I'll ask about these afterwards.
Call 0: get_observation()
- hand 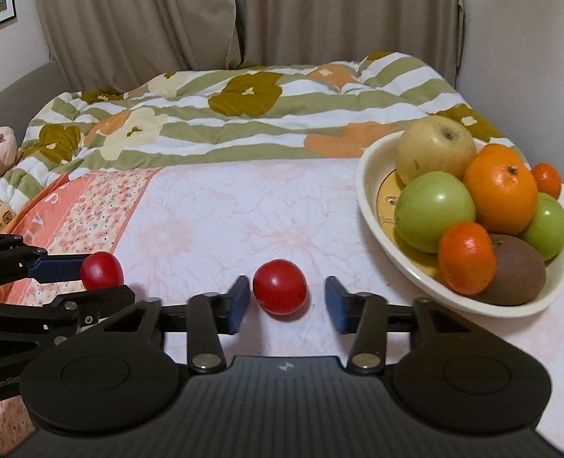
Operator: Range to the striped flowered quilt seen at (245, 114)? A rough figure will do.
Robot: 766 millimetres.
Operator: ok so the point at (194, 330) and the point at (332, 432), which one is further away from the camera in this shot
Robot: The point at (194, 330).
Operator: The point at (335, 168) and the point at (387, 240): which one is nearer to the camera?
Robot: The point at (387, 240).
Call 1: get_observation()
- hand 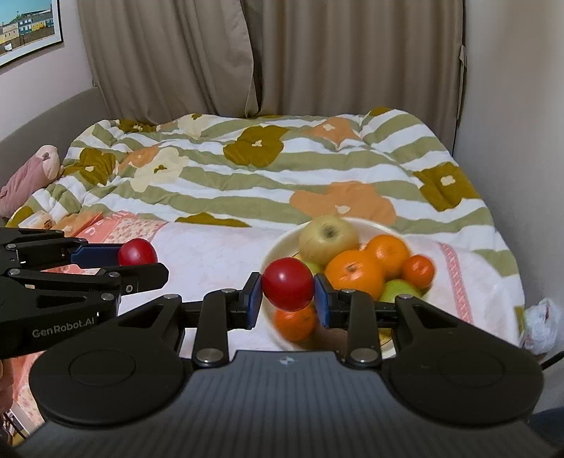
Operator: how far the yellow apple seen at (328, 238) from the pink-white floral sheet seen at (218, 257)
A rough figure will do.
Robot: 159 millimetres.
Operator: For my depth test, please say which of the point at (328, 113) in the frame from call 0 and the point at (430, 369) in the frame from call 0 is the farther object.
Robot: The point at (328, 113) in the frame from call 0.
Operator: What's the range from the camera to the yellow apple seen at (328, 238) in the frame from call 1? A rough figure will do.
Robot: 286 millimetres.
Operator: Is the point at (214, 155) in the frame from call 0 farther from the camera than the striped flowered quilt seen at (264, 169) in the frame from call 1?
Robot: Nope.
